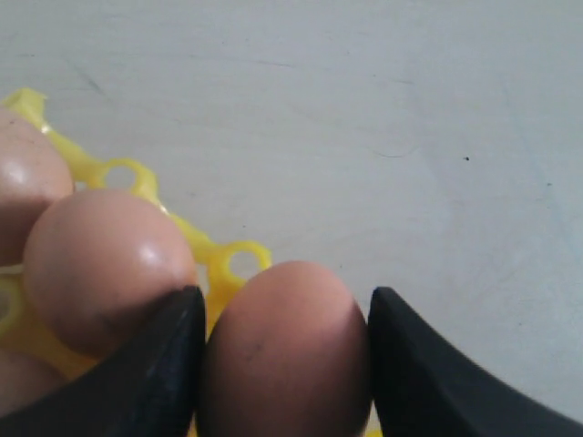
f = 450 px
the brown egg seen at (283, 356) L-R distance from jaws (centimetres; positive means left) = 0.1
